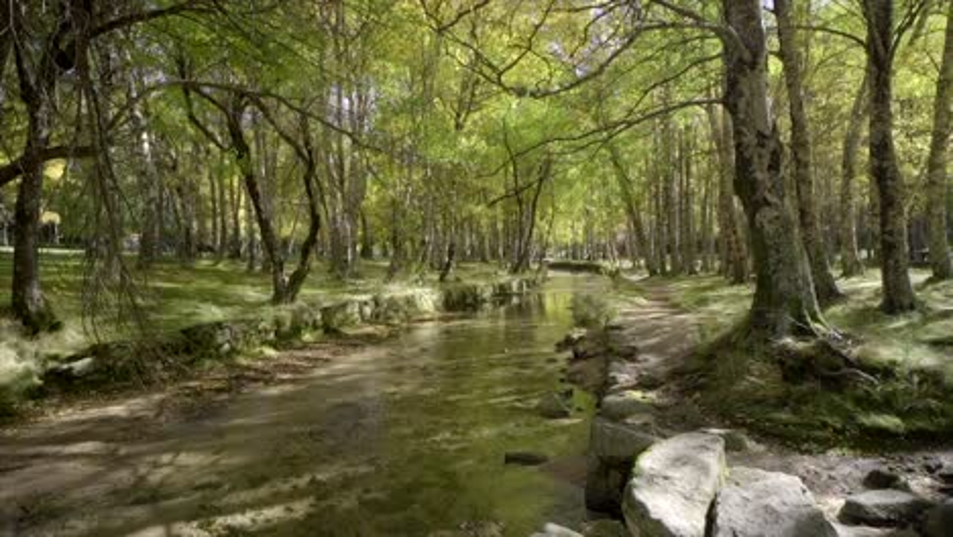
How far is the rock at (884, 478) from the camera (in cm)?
509.0
